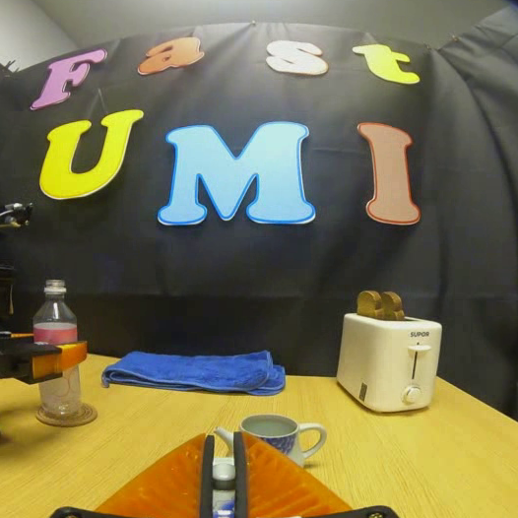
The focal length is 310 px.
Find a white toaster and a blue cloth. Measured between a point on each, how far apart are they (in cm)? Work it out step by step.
White toaster: at (391, 348), depth: about 42.3 cm
Blue cloth: at (242, 372), depth: about 60.5 cm
Gap across the image: about 23.0 cm
Depth gap = 60.5 - 42.3 = 18.2 cm
Distance = sqrt(gap across the image^2 + depth gap^2) = sqrt(23.0^2 + 18.2^2) = 29.3 cm
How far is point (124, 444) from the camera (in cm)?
33.8
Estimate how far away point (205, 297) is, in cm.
70.2
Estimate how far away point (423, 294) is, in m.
0.633
